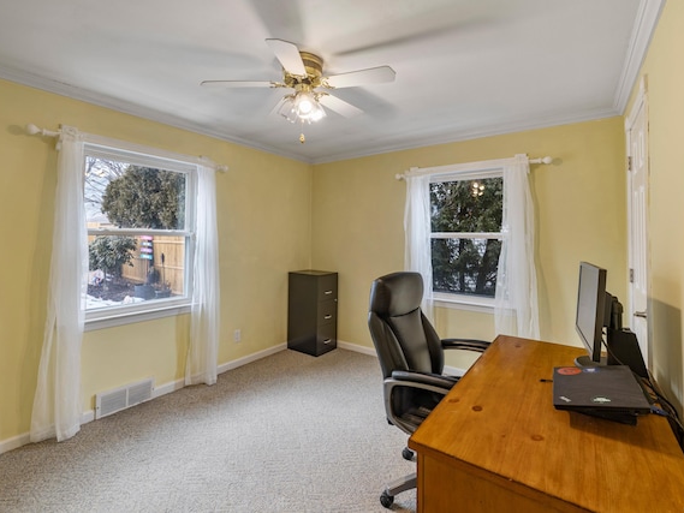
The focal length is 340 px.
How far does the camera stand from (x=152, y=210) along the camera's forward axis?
9.59 ft

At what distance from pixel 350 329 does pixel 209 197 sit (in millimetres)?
2176

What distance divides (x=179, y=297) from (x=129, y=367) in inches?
26.8

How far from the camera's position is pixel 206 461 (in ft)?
6.77

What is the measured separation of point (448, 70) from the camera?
6.70 feet

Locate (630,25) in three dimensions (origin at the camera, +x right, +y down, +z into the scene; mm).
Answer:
(1398, -1117, 1590)

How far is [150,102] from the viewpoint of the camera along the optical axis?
103 inches

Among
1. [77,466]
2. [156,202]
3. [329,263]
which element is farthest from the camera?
[329,263]

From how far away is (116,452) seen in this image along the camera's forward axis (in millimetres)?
2159

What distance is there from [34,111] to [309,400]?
9.30 ft

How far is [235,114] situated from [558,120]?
2.69 meters

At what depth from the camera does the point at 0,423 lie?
2.17 m

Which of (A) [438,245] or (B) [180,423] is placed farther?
(A) [438,245]

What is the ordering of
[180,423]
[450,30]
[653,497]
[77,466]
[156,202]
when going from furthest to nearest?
1. [156,202]
2. [180,423]
3. [77,466]
4. [450,30]
5. [653,497]

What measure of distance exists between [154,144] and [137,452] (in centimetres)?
230

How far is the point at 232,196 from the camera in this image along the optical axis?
3.45 meters

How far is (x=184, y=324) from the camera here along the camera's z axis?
3129 mm

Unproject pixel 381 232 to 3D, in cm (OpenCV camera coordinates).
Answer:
(45, -27, 380)

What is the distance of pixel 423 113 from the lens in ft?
8.98

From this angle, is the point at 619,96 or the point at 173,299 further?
the point at 173,299

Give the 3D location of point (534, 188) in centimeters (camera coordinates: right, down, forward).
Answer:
(168, -60, 289)

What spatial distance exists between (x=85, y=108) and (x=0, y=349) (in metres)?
1.70

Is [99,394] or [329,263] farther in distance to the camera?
[329,263]
